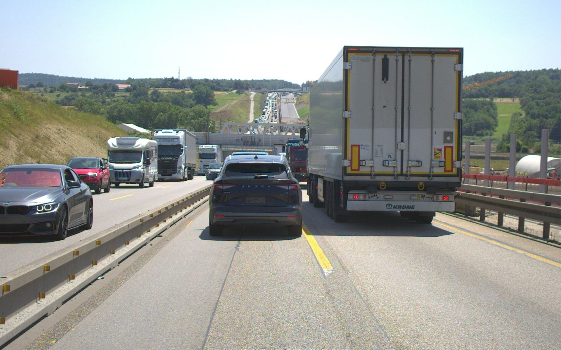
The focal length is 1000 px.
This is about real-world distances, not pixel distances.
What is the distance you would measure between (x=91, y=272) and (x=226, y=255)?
4247 millimetres

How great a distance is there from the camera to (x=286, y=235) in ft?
65.4

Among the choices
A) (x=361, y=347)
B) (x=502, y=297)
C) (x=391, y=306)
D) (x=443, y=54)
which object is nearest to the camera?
(x=361, y=347)

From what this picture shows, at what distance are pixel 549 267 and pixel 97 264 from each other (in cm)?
665

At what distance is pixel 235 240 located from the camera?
18.6 meters

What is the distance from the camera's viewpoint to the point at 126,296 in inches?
432

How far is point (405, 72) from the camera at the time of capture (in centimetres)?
2122

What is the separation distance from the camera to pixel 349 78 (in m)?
22.0

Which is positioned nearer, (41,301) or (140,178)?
(41,301)

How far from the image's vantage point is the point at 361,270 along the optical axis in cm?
1371

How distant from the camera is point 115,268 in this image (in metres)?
13.1

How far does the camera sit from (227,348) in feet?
26.5

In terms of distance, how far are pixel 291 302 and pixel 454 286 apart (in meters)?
2.55

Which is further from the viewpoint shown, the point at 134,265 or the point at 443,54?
the point at 443,54

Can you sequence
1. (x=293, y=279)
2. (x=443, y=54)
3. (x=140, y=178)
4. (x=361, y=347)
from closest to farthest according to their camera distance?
1. (x=361, y=347)
2. (x=293, y=279)
3. (x=443, y=54)
4. (x=140, y=178)

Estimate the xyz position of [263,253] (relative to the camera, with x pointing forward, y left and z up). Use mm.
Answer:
(15983, 234, -1307)

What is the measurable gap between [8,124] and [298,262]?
2248 inches

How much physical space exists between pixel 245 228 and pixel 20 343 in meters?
10.5

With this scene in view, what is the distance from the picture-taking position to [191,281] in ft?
40.4

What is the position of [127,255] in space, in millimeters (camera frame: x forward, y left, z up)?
(14337, 2160, -1190)

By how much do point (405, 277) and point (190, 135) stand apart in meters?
65.5

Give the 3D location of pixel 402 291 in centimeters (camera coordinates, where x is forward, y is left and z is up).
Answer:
(1160, -143, -139)

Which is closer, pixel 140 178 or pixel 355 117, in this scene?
pixel 355 117
